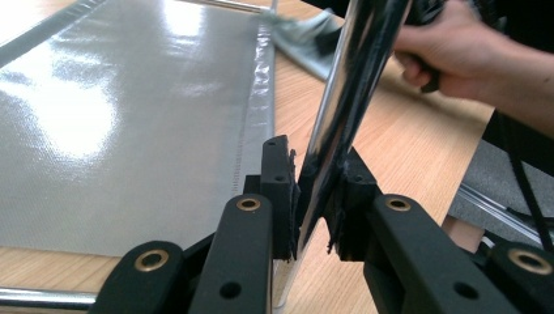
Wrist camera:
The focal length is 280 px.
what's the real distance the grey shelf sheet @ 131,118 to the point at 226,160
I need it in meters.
0.092 metres.
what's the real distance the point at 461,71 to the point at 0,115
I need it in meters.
0.405 metres.
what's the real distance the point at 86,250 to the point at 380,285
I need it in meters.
0.156 metres.
